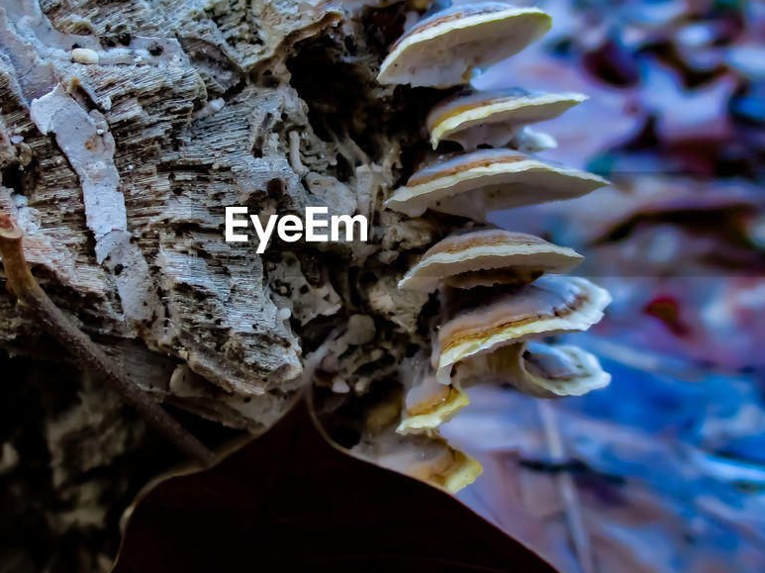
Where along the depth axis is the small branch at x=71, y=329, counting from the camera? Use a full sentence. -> Along the camera's viewing axis, the small branch at x=71, y=329 is 95 mm out.
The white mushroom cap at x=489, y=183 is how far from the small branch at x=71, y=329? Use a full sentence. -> The actual distance between the small branch at x=71, y=329 and the white mushroom cap at x=489, y=183 is close to 57 mm.
